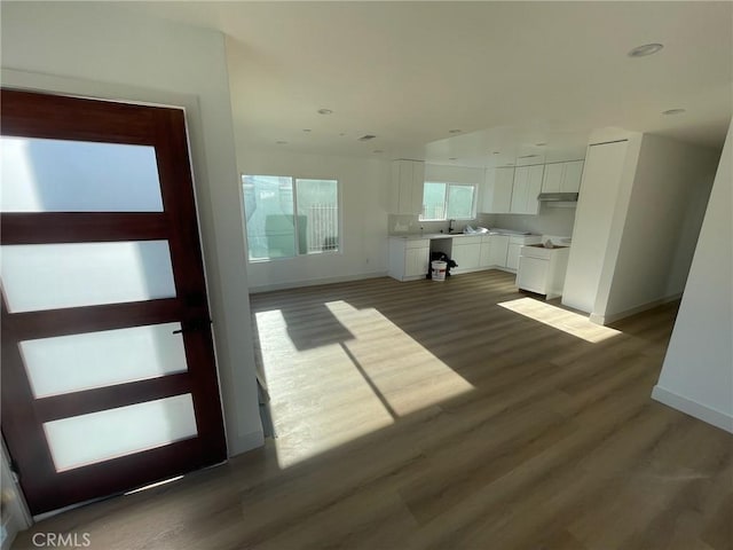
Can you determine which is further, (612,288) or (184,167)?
(612,288)

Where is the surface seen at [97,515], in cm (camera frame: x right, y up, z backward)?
(-145, -129, -154)

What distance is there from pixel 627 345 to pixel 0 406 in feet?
17.3

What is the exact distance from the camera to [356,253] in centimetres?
603

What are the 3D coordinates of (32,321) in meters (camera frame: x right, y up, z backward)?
(-1.58, -0.22, -1.35)

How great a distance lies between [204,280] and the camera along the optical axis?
1609 millimetres

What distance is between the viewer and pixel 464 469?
1815 mm

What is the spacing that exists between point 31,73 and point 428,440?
2863 millimetres

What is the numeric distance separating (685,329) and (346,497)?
289cm

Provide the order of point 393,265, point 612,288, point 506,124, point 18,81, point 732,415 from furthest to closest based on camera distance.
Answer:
1. point 393,265
2. point 612,288
3. point 506,124
4. point 732,415
5. point 18,81

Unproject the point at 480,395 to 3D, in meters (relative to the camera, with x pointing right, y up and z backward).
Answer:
(1.00, -1.06, -2.51)

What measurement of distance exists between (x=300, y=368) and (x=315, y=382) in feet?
0.95

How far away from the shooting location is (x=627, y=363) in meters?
3.02

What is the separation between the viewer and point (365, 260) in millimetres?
6160

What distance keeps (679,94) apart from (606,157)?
1791 mm

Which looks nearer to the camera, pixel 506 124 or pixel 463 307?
pixel 506 124

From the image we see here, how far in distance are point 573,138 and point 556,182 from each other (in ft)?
7.86

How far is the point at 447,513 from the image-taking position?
1553mm

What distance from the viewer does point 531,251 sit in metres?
5.11

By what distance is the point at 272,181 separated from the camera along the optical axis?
504 cm

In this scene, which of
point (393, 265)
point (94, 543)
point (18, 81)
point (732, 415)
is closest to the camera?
point (18, 81)

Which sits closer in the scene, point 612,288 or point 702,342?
point 702,342

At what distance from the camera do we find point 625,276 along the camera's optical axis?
13.1 feet
